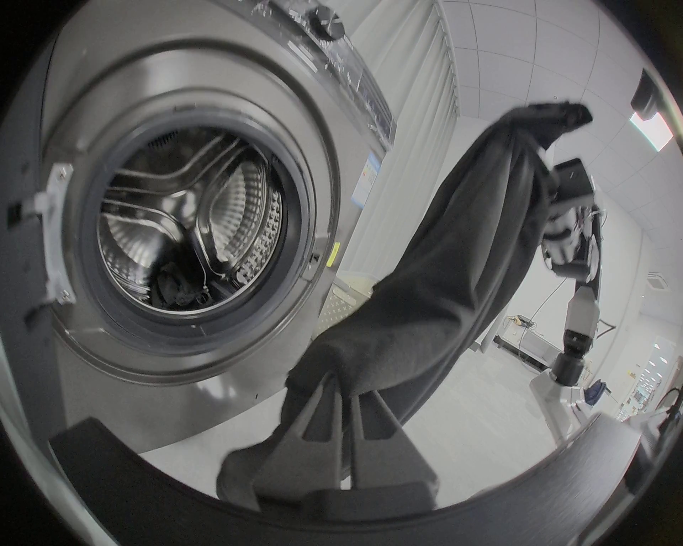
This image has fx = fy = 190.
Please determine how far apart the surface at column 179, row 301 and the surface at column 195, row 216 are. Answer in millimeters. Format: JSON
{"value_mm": 215}

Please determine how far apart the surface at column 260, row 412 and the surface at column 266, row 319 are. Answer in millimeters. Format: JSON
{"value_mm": 319}

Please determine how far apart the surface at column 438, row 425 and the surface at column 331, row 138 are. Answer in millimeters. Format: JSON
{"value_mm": 1019}

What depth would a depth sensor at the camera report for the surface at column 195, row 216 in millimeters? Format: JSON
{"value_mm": 381}

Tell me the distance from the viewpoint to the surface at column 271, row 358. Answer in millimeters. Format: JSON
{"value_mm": 398}

